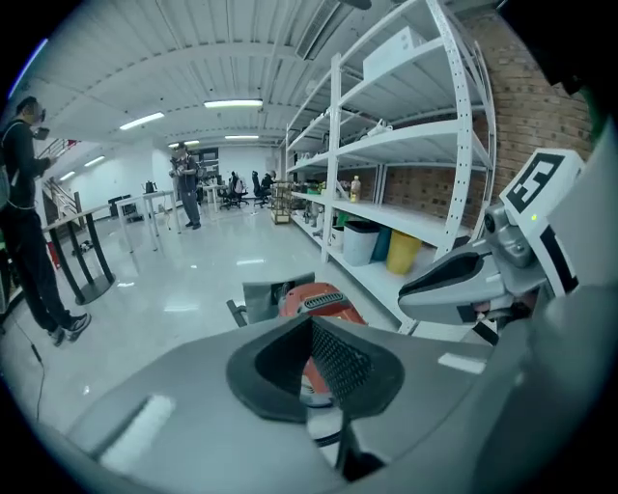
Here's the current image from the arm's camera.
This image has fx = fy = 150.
In camera coordinates, pixel (235, 247) has a depth of 1716 millimetres.
In camera coordinates, pixel (266, 277) has a depth of 1193 millimetres.
The camera is separated from pixel (261, 130) by 4487 millimetres.
The camera sees pixel (278, 291) at a depth of 474 millimetres.
The depth of pixel (182, 273) is 1126 millimetres.
The depth of pixel (298, 307) is 325 millimetres.
The distance between the lens and pixel (254, 158) is 5440 millimetres.
